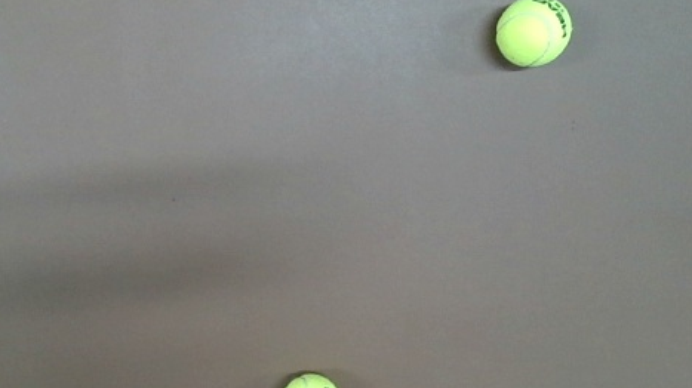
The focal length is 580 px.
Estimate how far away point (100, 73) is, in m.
0.60
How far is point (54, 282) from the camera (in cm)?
65.0
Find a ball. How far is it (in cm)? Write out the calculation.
Position in the image: (534, 27)
Edges: (518, 0), (549, 62)
Size in the image = √((549 - 518)² + (62 - 0)²) = 69 px
Real size ≈ 6.6 cm
Distance = focal length × real size / size in the image = 580 × 6.6 / 69 = 55.5 cm
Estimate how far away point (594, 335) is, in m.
0.65
